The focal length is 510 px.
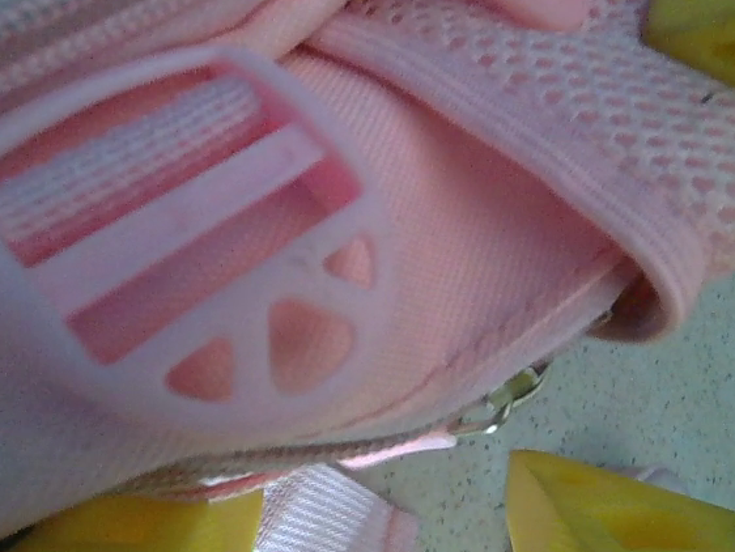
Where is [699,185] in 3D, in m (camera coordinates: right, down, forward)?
(0.040, -0.011, 0.061)

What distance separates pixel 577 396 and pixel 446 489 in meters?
0.088

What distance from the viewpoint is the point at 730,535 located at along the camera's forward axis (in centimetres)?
6.0

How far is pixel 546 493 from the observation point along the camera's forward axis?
71 mm

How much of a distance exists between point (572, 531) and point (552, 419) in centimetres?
17.3

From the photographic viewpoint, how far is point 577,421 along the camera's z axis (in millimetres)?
230

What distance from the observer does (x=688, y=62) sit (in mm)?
70

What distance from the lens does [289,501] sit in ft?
0.512

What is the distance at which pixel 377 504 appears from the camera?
170 mm

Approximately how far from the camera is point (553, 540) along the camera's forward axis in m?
0.068

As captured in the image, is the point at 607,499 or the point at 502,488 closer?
the point at 607,499

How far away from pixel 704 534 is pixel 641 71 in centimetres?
6.1

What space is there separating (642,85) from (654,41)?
1.2cm

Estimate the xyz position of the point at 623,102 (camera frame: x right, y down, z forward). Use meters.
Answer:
(0.033, -0.022, 0.065)

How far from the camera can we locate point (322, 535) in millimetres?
158

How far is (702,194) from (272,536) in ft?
0.469

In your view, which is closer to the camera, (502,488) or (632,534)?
(632,534)

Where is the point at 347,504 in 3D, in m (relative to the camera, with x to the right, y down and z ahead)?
(-0.007, 0.075, 0.165)

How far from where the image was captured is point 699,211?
0.200ft

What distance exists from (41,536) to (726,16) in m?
0.108
